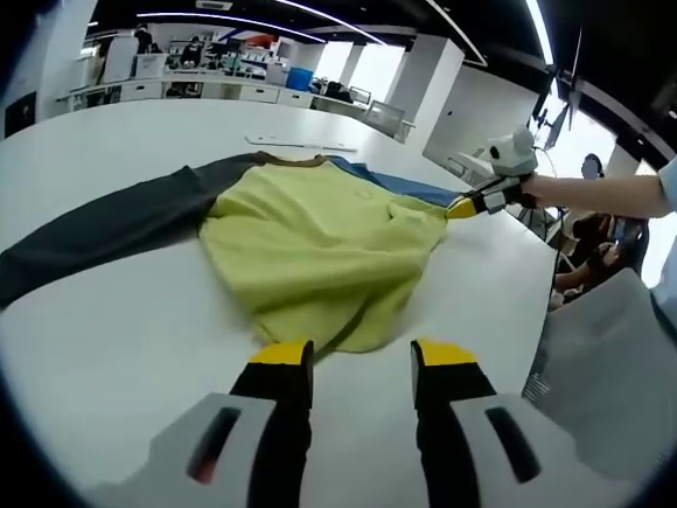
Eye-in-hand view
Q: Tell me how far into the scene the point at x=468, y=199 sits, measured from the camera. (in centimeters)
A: 32.4 centimeters.
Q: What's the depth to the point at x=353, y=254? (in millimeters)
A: 201 millimeters.
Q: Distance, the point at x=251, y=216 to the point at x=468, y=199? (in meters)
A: 0.298 meters.
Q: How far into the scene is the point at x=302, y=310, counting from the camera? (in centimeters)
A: 17.0 centimeters.
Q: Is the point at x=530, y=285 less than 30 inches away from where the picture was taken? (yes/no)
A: Yes.
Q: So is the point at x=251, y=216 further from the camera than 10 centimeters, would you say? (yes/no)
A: Yes.
